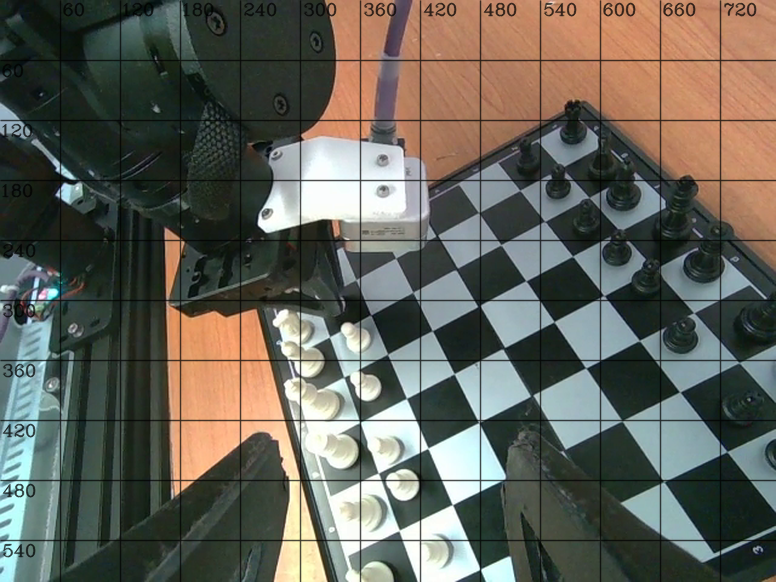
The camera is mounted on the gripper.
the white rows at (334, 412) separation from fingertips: 19.9 cm
